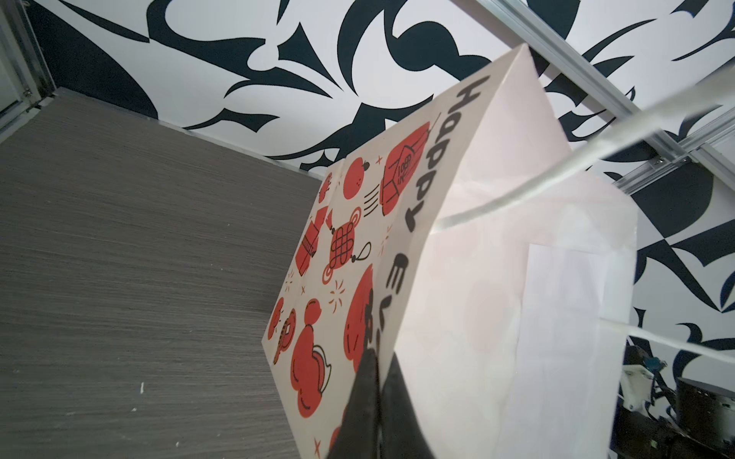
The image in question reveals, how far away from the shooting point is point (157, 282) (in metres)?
0.332

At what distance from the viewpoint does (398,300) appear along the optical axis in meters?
0.087

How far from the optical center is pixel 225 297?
1.180 ft

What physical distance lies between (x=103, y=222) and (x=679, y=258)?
107.3 centimetres

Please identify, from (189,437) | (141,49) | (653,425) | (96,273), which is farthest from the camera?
(141,49)

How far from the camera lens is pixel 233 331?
0.344 metres

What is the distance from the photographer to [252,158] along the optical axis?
50.9cm

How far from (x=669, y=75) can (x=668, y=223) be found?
0.321 metres

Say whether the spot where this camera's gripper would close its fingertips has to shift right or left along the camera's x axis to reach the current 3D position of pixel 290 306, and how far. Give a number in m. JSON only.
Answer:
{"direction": "left", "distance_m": 0.067}

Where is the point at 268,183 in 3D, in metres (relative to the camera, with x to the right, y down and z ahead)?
(-0.211, -0.066, 0.499)

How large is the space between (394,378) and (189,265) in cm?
39.1

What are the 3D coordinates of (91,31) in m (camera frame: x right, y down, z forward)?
(-0.422, -0.258, 0.376)

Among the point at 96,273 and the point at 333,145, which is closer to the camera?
the point at 96,273

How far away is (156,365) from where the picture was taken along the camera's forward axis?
292 mm

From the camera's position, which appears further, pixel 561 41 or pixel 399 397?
pixel 561 41

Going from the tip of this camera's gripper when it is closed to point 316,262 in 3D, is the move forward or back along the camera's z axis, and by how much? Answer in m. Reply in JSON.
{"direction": "forward", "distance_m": 0.096}

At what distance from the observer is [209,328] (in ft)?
1.091

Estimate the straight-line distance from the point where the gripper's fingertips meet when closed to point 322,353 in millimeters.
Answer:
53

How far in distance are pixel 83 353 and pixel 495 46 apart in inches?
26.26

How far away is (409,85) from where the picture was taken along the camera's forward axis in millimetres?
468

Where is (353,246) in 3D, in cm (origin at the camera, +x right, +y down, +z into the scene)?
(-1.4, 1.5, 15.1)

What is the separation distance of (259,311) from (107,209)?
0.241 metres

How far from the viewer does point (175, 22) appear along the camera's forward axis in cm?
37.4

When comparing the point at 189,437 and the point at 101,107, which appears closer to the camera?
the point at 189,437

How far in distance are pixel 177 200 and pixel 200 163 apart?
0.273 feet

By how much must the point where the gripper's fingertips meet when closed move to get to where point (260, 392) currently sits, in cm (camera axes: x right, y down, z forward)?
(-14.7, 15.4, 22.9)

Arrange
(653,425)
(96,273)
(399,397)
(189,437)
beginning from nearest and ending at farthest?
(399,397) → (189,437) → (96,273) → (653,425)
